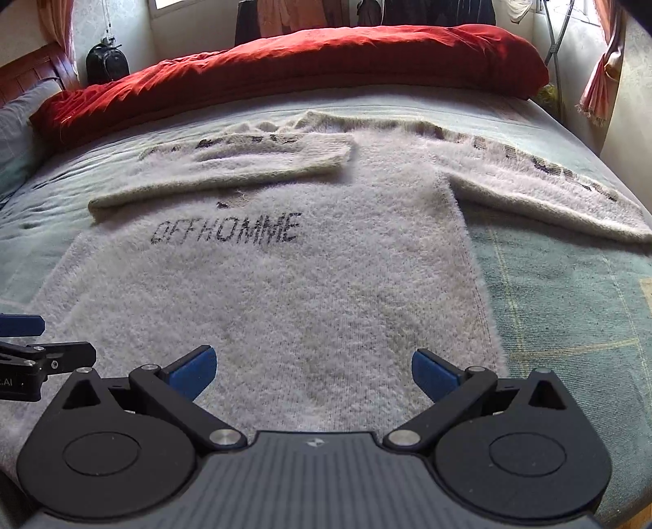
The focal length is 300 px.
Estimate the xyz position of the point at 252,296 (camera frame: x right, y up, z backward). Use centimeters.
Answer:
(-4.5, -1.2, -21.6)

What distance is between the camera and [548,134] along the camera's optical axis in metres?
0.44

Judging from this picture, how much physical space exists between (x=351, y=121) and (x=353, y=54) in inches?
14.00

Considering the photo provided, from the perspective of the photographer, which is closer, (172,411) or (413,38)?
(172,411)

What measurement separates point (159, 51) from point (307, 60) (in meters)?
2.23

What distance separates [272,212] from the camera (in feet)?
0.90

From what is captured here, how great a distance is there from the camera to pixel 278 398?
0.17 meters

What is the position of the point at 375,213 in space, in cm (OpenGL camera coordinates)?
(5.2, 5.8, -25.9)

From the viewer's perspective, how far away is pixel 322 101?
55.6cm

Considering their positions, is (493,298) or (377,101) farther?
(377,101)

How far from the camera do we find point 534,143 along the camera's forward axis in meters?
0.40

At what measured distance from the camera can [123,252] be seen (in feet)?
0.87

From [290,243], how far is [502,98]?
0.77 meters

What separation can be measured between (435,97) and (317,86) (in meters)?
0.28

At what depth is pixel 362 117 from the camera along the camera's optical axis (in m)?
0.41

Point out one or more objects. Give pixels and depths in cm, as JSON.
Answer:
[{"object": "red duvet", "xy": [309, 65], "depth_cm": 60.6}, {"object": "pale green checked sheet", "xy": [571, 309], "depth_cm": 18.8}, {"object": "fuzzy pale sweater", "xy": [285, 293], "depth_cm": 21.5}]

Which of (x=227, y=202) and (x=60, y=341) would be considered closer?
(x=60, y=341)

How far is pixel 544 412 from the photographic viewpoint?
0.06 metres
